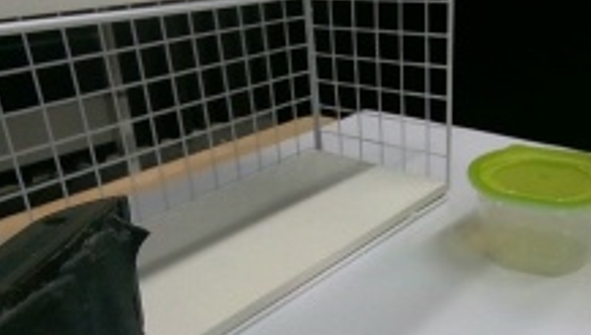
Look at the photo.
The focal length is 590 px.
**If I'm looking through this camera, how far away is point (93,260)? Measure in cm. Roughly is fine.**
8 cm

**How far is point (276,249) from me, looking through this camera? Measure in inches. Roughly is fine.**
17 in

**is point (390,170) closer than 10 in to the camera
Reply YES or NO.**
NO

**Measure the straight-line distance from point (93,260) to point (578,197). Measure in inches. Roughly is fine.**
14 in

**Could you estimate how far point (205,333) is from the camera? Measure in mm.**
340 mm

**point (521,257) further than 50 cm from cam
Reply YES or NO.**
NO

